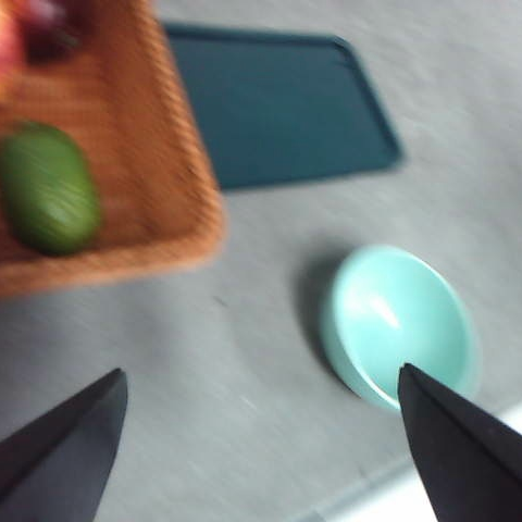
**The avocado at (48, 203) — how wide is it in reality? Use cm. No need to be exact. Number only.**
5

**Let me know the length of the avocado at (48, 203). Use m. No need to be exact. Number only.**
0.08

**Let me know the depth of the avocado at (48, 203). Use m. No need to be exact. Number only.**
0.27

